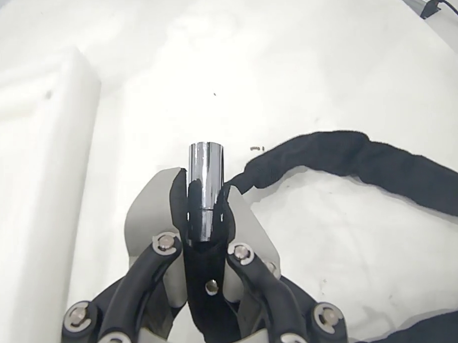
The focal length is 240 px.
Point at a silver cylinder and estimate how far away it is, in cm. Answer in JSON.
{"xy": [206, 155], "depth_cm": 12.7}
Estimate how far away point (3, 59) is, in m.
0.356
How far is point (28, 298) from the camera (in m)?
0.155
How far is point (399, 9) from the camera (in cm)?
23.7
